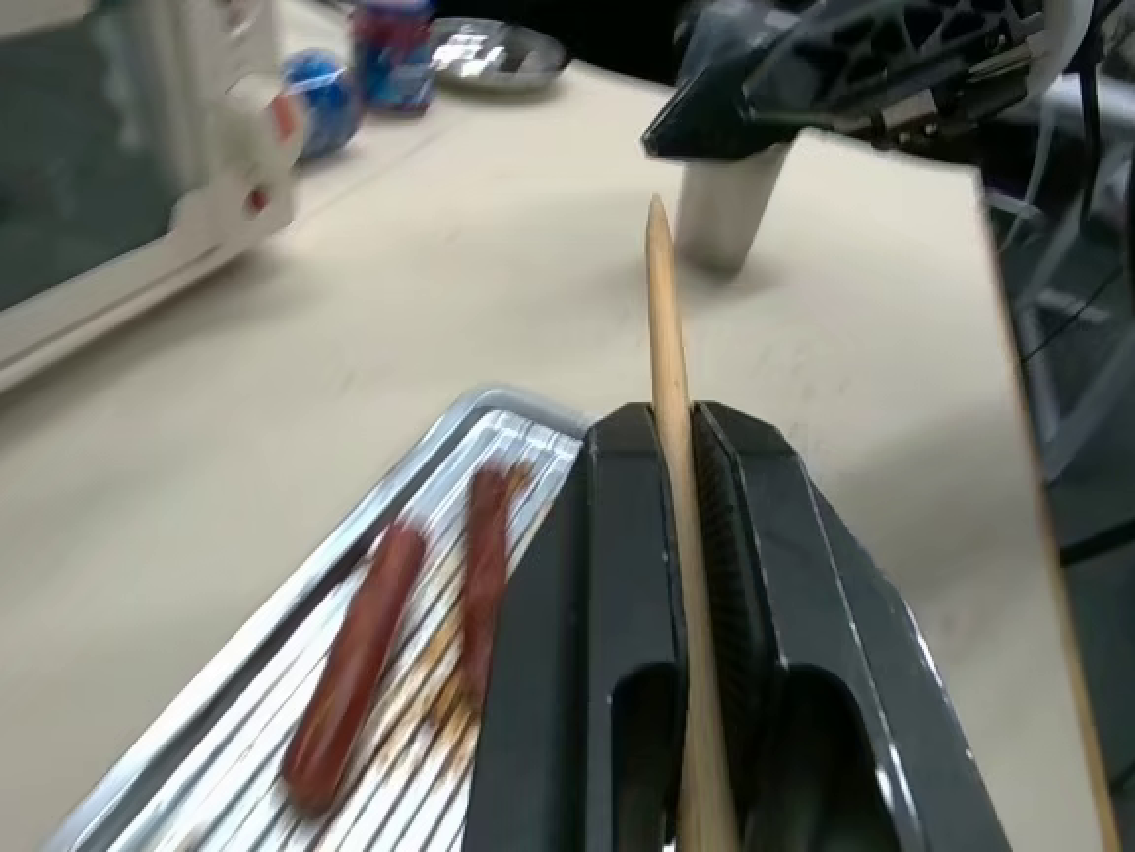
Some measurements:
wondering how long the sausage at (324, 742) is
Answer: 0.089m
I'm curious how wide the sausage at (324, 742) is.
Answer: 0.015m
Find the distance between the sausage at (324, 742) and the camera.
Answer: 0.200m
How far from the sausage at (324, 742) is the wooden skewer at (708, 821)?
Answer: 0.169m
